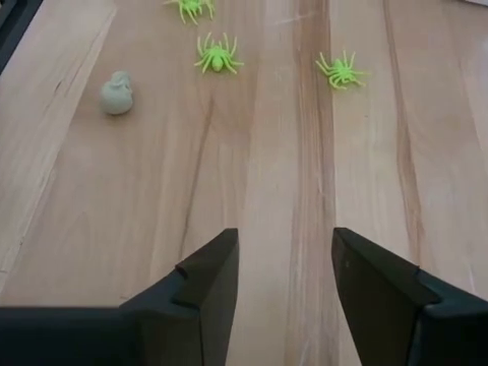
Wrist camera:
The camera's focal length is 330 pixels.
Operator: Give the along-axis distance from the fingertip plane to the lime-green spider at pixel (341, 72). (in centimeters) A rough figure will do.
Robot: 12 cm
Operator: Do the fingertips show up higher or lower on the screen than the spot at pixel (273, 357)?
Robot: higher
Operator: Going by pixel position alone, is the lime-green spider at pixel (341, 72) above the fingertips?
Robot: yes
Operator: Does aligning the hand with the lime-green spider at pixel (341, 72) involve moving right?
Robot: yes
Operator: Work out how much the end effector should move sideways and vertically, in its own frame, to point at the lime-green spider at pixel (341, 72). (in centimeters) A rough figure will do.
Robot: right by 5 cm, up by 5 cm
